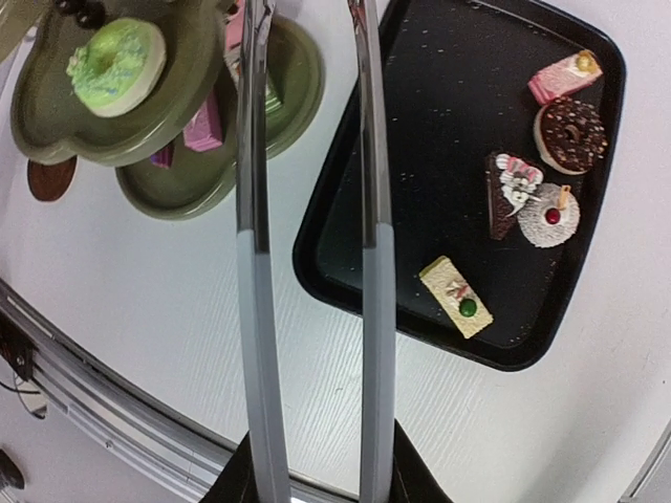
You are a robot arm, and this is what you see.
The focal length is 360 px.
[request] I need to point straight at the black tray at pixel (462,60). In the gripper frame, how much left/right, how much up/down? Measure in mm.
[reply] right 129 millimeters; up 121 millimeters
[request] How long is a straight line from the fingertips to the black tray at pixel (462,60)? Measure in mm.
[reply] 327 millimeters
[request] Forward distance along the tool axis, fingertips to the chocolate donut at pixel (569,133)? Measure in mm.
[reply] 212 millimeters
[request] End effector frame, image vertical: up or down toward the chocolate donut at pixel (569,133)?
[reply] up
